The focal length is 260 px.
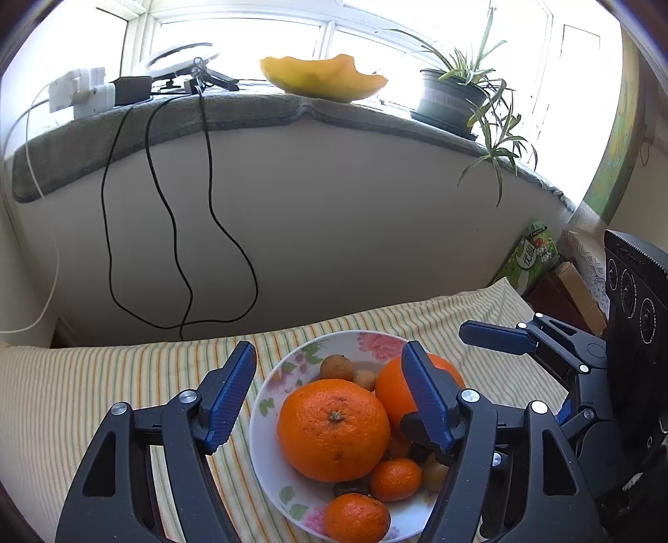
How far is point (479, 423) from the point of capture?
0.058 m

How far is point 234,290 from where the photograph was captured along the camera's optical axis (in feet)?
1.302

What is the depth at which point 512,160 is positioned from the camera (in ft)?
0.818

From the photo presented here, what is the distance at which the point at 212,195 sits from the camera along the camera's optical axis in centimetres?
27.5

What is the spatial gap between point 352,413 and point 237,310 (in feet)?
1.128

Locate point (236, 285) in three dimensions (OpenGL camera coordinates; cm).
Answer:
(-14.8, -1.3, -39.3)

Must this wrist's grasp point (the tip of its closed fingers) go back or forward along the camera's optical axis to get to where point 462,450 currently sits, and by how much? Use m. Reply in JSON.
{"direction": "back", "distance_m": 0.080}

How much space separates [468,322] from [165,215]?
12.84 inches

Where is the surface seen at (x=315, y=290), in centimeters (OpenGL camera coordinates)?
(-2.5, -2.4, -47.1)

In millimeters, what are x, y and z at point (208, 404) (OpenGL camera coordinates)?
(-40, -42, -70)

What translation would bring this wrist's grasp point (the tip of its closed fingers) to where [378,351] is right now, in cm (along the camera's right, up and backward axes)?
(4.5, -3.1, -8.7)

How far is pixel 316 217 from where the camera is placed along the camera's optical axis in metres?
0.361

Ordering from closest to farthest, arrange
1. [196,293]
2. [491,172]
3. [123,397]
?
[123,397]
[196,293]
[491,172]

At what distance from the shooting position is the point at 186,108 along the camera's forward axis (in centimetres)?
19.7

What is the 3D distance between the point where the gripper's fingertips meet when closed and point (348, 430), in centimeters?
5.3

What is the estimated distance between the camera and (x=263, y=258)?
380 mm

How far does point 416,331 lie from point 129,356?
0.299 metres

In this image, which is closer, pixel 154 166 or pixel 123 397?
pixel 123 397

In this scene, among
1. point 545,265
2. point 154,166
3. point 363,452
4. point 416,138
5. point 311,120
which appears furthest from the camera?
point 545,265

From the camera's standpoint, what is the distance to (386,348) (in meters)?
0.219

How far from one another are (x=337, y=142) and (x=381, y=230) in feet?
0.581

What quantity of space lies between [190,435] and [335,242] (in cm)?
36.9

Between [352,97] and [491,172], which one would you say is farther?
[491,172]

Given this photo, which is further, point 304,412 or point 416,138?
point 416,138

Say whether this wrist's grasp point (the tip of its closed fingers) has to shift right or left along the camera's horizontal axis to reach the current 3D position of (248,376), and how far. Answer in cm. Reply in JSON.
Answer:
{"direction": "left", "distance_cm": 3.5}

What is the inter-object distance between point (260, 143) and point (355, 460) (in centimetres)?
30.6

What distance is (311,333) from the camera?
24.7 cm
